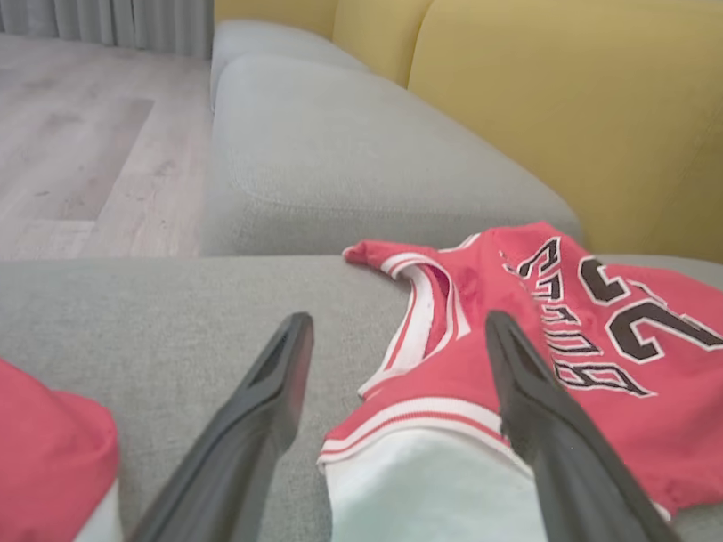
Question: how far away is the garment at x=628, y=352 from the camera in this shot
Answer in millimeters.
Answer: 268 millimeters

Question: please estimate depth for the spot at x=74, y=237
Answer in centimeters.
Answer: 99.0 centimeters

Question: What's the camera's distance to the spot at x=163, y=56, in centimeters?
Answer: 289.0 centimeters

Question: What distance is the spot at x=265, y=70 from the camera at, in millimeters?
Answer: 1098 millimeters

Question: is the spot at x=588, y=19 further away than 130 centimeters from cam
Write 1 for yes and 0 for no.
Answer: 0

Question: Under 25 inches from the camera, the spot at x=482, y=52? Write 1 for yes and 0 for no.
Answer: 0

